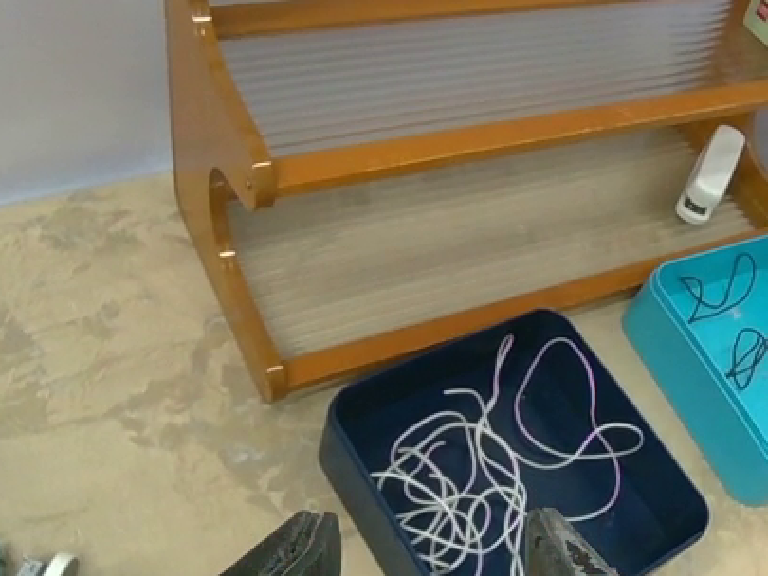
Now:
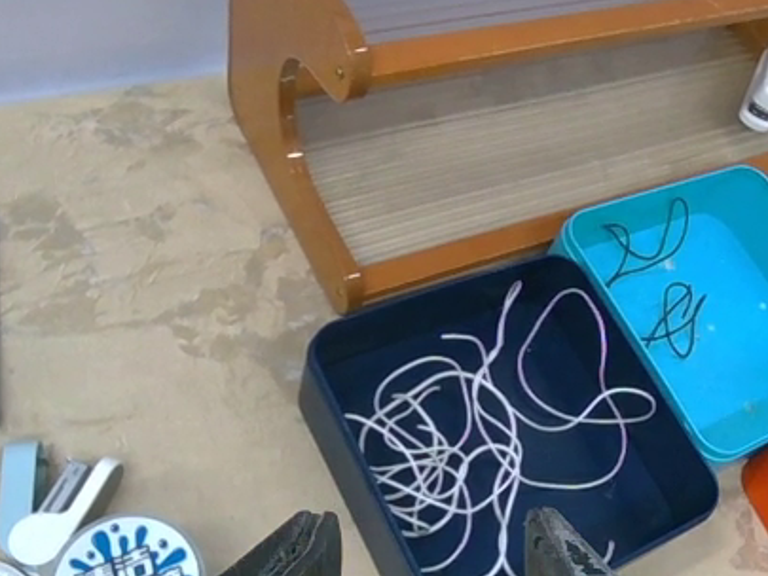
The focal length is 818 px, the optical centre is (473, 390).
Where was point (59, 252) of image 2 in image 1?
[9, 357]
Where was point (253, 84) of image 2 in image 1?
[191, 185]
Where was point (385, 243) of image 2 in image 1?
[317, 334]
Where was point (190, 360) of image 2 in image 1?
[141, 451]
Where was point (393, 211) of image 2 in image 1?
[330, 292]
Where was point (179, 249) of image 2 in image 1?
[125, 344]
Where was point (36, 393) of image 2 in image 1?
out of view
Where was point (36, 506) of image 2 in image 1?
out of view
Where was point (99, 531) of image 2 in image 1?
out of view
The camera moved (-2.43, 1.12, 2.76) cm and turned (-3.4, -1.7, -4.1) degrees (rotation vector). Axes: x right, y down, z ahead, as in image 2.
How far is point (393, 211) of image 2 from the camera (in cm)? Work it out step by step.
Same point in image 1: (330, 292)
Lens distortion: small
Without the rotation = (330, 292) rotated by (3.4, 1.7, 4.1) degrees = (363, 234)
Shift in x = 363 - 393 = -30 px
Pixels from centre = 363 - 473 = -110 px
Depth = (focal length · move right - pixels from centre · move ahead) / shift = (818 · (-2.43) - (-110) · 2.76) / (-30) = (-1987.74 - (-303.6)) / (-30) = -1684.14 / (-30) = 56.1 cm
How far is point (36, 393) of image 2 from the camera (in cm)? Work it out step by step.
Same point in image 1: out of view, so can't triangulate
Depth by eye ≈ 43.9 cm
